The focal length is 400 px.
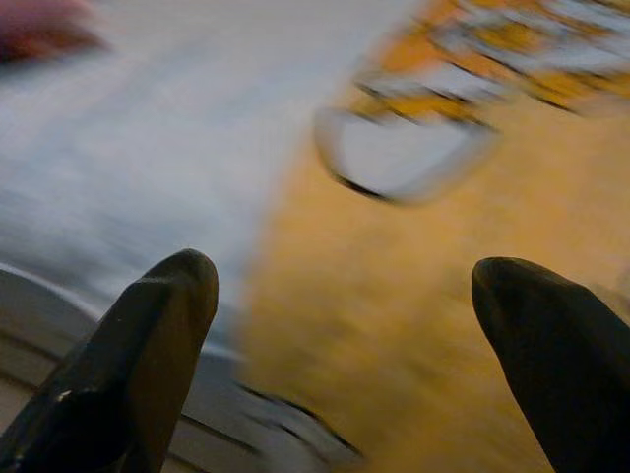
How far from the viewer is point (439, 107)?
1.146 feet

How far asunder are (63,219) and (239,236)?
161mm

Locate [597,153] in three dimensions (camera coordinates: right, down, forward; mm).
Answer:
(183, -51, 258)

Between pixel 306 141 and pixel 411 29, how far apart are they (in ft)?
0.967

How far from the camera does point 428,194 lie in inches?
10.50

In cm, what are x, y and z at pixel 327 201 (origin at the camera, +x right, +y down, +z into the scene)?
(0.8, -2.2, 28.9)

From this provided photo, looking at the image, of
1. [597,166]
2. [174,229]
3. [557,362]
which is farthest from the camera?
[174,229]

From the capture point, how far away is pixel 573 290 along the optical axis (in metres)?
0.076

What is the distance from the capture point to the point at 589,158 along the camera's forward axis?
25.8 centimetres

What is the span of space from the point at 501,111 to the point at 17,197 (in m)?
0.420

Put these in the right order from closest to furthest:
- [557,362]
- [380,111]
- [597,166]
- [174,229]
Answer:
[557,362] → [597,166] → [174,229] → [380,111]

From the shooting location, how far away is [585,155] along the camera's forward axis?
10.25 inches

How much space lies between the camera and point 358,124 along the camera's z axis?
0.362 meters

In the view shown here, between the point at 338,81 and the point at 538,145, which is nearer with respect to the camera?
the point at 538,145

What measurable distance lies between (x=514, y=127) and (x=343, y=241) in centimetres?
15.7

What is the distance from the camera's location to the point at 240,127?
1.252ft

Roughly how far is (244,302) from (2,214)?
0.253 metres

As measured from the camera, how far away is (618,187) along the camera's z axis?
0.236m

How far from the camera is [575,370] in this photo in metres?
0.066

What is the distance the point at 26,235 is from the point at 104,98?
0.630 ft

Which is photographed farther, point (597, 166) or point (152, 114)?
point (152, 114)

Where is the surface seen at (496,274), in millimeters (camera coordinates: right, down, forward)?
(43, 10, 94)

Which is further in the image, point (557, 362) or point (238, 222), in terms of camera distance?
point (238, 222)
